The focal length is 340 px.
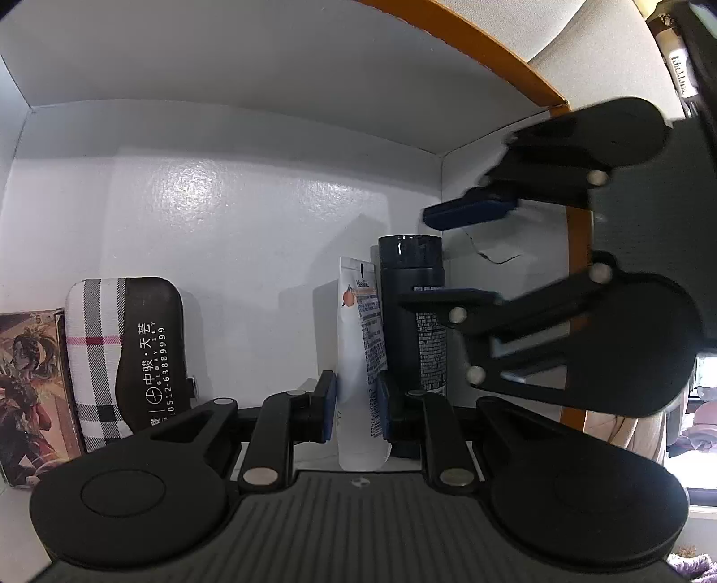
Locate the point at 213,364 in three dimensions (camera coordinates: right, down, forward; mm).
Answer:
(-75, 28, 151)

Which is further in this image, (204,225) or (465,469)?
(204,225)

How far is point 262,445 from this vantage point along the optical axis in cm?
7.3

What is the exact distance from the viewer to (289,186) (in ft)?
0.558

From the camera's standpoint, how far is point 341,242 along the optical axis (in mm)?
185

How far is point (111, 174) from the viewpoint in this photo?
12.2 cm

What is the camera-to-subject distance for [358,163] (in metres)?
0.190

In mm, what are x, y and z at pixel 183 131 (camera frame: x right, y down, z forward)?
(-96, -94, 140)

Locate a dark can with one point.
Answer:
[412, 318]

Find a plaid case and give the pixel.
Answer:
(121, 358)

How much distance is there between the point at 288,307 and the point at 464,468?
0.420 feet

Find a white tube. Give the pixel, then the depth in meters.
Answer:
(360, 358), 0.139 meters

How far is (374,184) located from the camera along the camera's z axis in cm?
19.5

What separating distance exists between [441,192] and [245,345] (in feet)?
0.532

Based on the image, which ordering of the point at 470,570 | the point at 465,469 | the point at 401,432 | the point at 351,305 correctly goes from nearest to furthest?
1. the point at 470,570
2. the point at 465,469
3. the point at 401,432
4. the point at 351,305

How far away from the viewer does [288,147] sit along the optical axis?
0.555ft

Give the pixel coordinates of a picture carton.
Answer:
(27, 394)

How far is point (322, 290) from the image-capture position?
18.0cm

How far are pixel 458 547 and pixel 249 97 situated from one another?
20.2 centimetres

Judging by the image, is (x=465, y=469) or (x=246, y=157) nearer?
(x=465, y=469)

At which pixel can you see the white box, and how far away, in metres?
(251,134), 0.159 metres

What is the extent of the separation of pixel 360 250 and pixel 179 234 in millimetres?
100
